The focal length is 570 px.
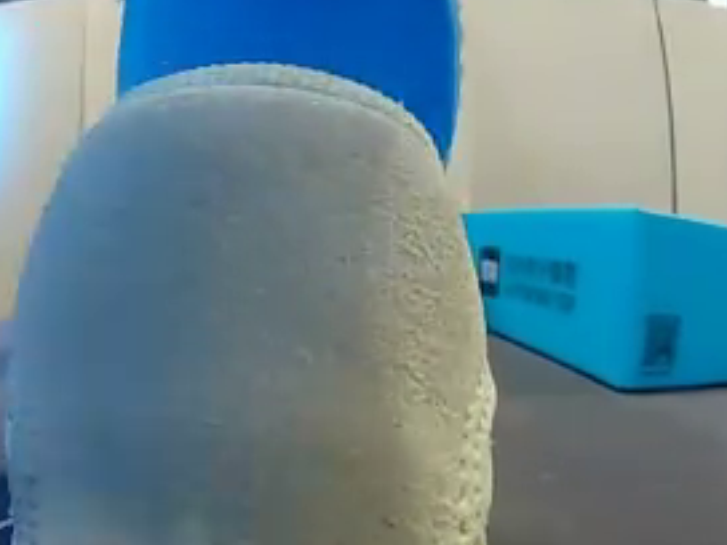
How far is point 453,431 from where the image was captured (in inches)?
2.58

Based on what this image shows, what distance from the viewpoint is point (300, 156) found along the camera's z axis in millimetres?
67

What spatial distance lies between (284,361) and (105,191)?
0.030 meters

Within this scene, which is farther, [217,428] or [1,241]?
[1,241]

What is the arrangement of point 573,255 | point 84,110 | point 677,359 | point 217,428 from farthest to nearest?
point 84,110 → point 573,255 → point 677,359 → point 217,428

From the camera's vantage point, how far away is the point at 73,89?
1.773 meters

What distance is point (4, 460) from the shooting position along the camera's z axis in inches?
9.10

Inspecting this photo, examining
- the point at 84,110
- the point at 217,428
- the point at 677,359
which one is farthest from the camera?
the point at 84,110

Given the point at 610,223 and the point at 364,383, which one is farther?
the point at 610,223

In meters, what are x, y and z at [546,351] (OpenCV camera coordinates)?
(0.179, 0.069, 0.524)

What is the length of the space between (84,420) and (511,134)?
193.2cm

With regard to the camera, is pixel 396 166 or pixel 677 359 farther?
pixel 677 359

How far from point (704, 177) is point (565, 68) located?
644 millimetres

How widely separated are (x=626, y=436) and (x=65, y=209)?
0.337 metres

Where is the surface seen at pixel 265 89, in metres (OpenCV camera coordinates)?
(-0.012, -0.024, 0.069)

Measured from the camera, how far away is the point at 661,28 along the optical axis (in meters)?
1.795

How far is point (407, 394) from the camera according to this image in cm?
6.4

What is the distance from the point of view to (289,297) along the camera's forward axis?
0.062 m

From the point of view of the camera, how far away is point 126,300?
5.9 centimetres

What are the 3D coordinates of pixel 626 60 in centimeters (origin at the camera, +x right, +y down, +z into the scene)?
(98.5, -80.4, 181.1)

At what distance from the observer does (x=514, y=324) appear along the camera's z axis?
1.933 ft

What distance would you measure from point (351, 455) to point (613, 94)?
6.876 ft

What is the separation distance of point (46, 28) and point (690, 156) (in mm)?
2366
